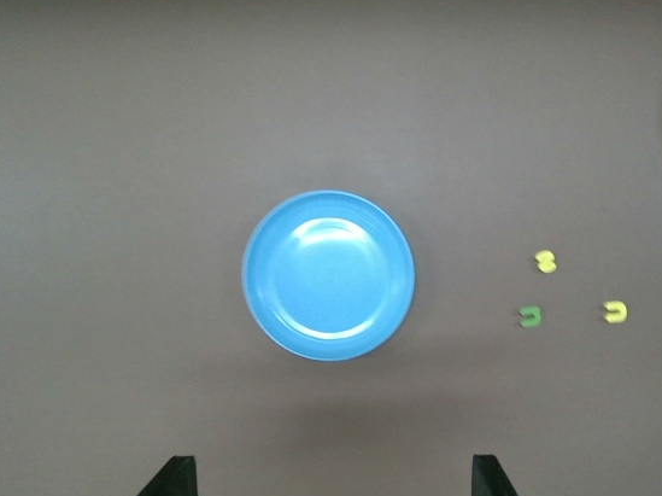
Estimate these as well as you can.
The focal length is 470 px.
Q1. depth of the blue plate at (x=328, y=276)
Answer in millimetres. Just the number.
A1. 560

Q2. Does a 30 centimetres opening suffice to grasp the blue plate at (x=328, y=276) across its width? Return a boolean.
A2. true

